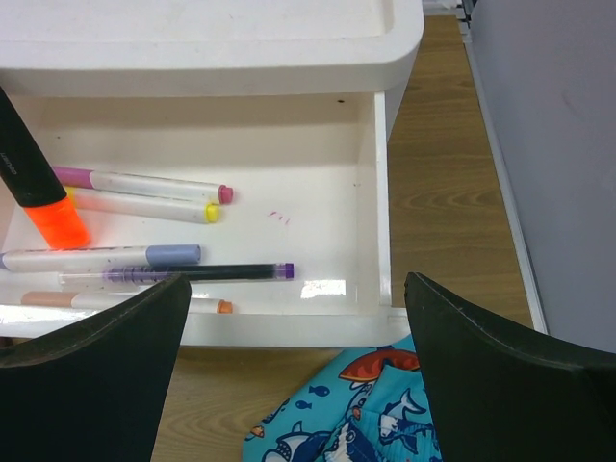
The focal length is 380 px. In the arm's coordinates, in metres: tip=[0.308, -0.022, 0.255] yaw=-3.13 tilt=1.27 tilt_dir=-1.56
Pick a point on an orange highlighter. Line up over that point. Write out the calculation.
Orange highlighter: pixel (26, 172)
Spot straight below the gripper: (300, 320)
Gap right in the picture: about -0.144 m
Gap up in the picture: about 0.069 m
Picture right, in the arm's axes = (cos(yaw), sin(yaw)) = (cos(-3.13), sin(-3.13)) = (-1.000, -0.012)
Picture up, in the arm's axes = (-sin(yaw), cos(yaw)) = (0.012, -1.000)
Move = gap right * picture right + gap up * picture up = -0.144 * (-1.000, -0.012) + 0.069 * (0.012, -1.000) = (0.145, -0.067) m
Goal = tip + move = (0.308, -0.022) + (0.145, -0.067) = (0.453, -0.089) m
Distance to move = sqrt(0.145^2 + (-0.067)^2) = 0.160 m
Lined up before moving (within 0.02 m)? 0.160 >= 0.02, so no
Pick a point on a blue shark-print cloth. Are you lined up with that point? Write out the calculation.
Blue shark-print cloth: pixel (362, 411)
Spot straight below the gripper: (300, 320)
Gap right in the picture: about 0.051 m
Gap up in the picture: about -0.056 m
Picture right, in the arm's axes = (cos(yaw), sin(yaw)) = (cos(-3.13), sin(-3.13)) = (-1.000, -0.012)
Picture up, in the arm's axes = (-sin(yaw), cos(yaw)) = (0.012, -1.000)
Move = gap right * picture right + gap up * picture up = 0.051 * (-1.000, -0.012) + (-0.056) * (0.012, -1.000) = (-0.052, 0.055) m
Goal = tip + move = (0.308, -0.022) + (-0.052, 0.055) = (0.256, 0.033) m
Distance to move = sqrt((-0.052)^2 + 0.055^2) = 0.076 m
Lined up (within 0.02 m)? 0.076 >= 0.02, so no
